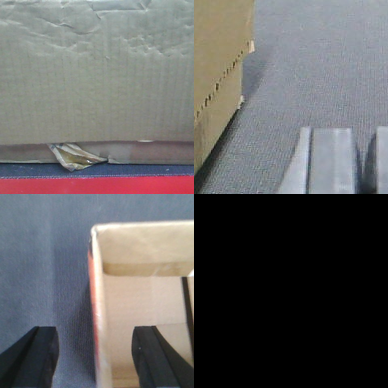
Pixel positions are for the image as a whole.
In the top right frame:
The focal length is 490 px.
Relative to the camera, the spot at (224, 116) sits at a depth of 41.5 cm.
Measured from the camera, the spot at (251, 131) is 41.8 cm away.
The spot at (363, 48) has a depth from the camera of 60.1 cm.
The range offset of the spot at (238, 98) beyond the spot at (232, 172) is 8.5 cm.
